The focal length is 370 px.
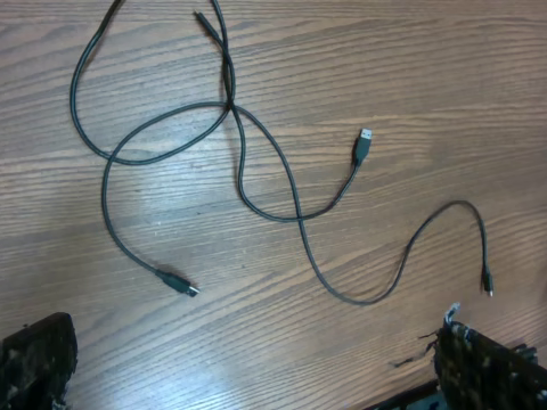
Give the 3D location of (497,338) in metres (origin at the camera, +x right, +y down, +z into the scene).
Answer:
(0.333, 0.200, 0.558)

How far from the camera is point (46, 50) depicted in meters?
0.34

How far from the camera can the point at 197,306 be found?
1.307 ft

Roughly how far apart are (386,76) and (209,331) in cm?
37.9

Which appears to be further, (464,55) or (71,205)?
(464,55)

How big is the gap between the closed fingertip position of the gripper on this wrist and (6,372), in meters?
0.05

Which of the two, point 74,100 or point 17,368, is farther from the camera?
point 74,100

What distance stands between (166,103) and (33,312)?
243 millimetres

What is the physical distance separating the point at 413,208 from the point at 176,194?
1.011 ft

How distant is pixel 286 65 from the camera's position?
42.8 centimetres

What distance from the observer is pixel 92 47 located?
0.35 metres

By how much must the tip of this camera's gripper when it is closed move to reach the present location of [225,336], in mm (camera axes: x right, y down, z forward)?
(-50, 113, 315)

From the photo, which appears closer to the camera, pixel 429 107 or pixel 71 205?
pixel 71 205

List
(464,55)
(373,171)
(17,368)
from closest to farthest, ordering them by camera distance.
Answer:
(17,368)
(373,171)
(464,55)

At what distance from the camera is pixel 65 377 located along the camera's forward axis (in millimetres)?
89

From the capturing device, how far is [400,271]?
0.49m

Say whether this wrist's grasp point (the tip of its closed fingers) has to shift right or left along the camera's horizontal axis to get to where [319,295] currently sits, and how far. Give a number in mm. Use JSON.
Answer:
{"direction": "right", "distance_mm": 60}

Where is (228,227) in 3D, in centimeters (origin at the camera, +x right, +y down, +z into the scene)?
(-5.0, 2.5, 40.9)

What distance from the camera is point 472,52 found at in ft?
1.73

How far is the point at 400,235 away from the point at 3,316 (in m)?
0.45

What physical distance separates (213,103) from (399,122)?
0.800ft

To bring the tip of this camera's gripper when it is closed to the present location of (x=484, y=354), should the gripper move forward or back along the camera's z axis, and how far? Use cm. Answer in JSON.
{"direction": "back", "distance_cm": 1.7}

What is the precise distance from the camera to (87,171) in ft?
1.17

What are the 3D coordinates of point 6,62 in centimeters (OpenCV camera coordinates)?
(-24.7, -13.2, 33.0)

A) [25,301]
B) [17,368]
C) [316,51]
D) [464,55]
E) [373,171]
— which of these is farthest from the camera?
[464,55]

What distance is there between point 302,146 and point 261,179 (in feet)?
0.21

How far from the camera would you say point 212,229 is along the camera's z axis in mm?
402
